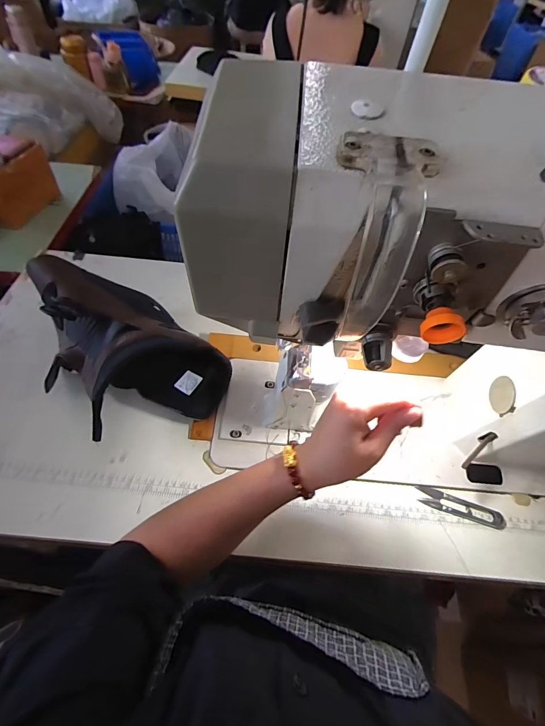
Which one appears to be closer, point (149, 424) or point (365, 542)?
point (365, 542)

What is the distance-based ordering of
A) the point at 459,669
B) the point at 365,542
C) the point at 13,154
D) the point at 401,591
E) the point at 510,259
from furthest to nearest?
the point at 459,669 → the point at 13,154 → the point at 401,591 → the point at 365,542 → the point at 510,259

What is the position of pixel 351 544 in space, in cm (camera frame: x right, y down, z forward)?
(10.5, 24.1, 47.2)

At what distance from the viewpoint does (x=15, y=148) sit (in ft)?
2.707

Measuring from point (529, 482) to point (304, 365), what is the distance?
15.84 inches

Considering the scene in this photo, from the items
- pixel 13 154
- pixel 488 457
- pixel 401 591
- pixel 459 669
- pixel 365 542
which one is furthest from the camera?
pixel 459 669

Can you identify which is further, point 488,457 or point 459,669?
point 459,669

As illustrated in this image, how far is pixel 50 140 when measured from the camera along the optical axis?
3.909ft

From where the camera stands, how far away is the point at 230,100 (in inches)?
7.72

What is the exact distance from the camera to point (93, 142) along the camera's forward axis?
4.601 ft

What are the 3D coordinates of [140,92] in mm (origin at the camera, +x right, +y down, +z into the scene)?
(-558, -1146, 1501)

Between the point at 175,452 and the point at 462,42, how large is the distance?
2410 millimetres

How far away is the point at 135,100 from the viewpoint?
1.464 meters

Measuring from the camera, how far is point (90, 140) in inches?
54.73

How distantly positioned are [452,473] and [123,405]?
19.92 inches

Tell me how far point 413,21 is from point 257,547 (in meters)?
1.800

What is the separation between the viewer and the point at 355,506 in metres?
0.490

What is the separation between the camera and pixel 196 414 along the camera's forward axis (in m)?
0.525

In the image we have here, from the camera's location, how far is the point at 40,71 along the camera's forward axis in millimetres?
1189

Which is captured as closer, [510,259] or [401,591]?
[510,259]

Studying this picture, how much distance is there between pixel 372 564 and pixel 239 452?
0.230m

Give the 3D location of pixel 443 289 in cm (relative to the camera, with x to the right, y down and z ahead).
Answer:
(9.8, -4.2, 20.3)

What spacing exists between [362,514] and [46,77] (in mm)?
1643
